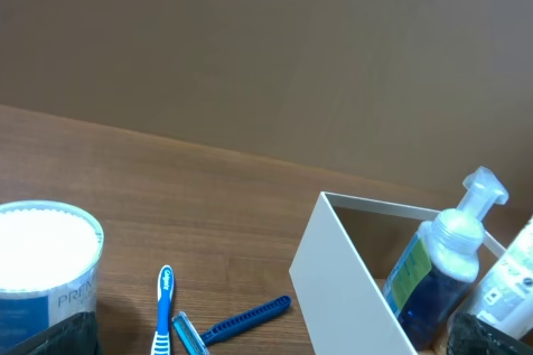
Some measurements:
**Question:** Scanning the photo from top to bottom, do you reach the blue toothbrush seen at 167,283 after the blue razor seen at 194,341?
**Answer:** no

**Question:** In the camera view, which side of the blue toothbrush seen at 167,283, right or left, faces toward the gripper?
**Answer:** right

